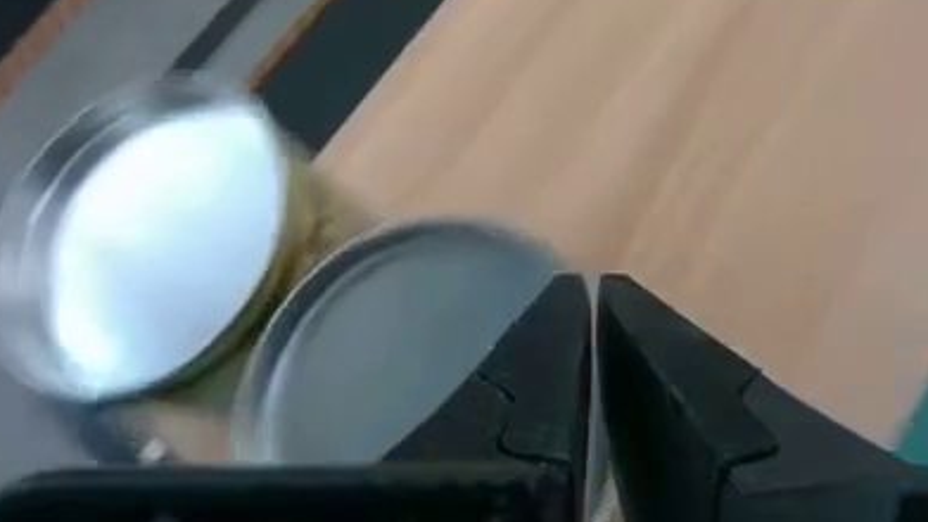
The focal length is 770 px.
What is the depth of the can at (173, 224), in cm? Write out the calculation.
True size ≈ 6.7 cm
Edges: (49, 393), (262, 105)
Apparent size = √((262 - 49)² + (393 - 105)²) = 358 px
Distance from the camera = focal length × true size / apparent size = 770 × 6.7 / 358 = 14.4 cm
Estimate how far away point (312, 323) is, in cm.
12.8
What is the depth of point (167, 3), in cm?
166.9
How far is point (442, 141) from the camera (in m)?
0.259
